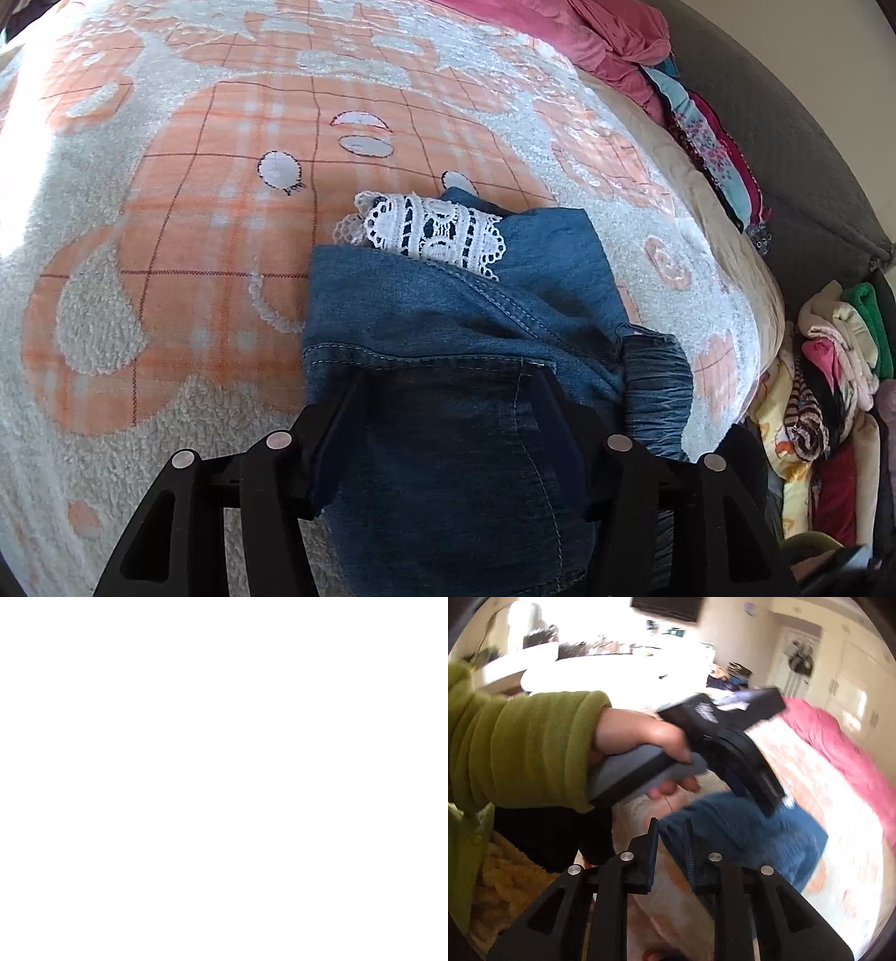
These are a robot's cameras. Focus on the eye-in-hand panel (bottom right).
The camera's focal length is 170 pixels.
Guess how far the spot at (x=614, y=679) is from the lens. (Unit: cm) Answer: 110.3 centimeters
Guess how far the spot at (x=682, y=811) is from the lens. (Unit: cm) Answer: 20.2 centimeters
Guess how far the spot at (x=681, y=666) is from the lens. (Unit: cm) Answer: 134.2 centimeters
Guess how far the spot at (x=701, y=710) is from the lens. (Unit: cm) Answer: 10.7 centimeters
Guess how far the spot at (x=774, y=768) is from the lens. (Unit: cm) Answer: 34.8 centimeters
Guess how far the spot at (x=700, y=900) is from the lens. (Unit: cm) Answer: 14.8 centimeters
